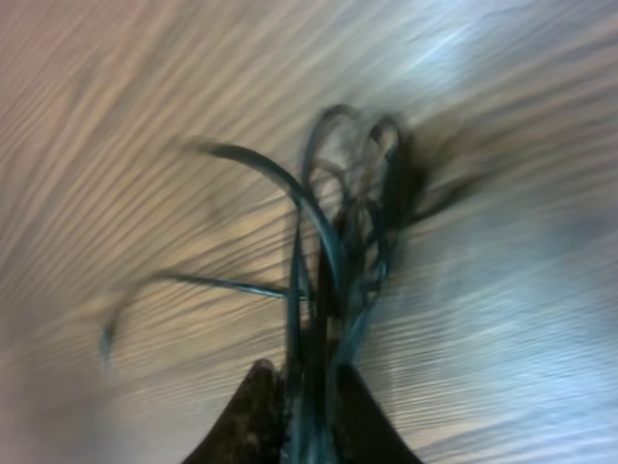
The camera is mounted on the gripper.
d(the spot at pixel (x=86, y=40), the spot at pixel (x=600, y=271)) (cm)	29.4
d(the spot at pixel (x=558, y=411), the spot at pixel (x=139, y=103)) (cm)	28.3
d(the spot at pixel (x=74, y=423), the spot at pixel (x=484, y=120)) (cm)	44.9
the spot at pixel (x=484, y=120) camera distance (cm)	17.7
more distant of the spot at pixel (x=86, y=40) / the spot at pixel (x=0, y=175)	spot at pixel (x=0, y=175)
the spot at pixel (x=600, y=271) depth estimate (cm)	18.0
